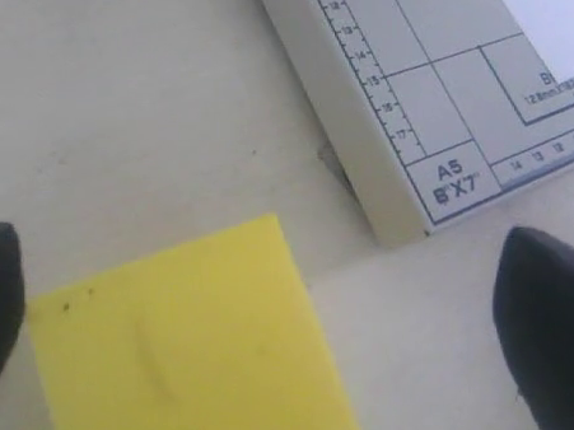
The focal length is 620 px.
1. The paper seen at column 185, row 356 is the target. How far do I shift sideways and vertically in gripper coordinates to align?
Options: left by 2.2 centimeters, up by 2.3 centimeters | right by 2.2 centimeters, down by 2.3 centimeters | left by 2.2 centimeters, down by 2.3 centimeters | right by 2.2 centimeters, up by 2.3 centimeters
left by 2.2 centimeters, down by 2.3 centimeters
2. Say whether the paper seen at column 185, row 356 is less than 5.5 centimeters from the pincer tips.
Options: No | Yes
Yes
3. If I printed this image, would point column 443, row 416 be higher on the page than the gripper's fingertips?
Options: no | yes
no
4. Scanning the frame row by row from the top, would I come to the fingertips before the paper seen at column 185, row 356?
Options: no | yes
yes
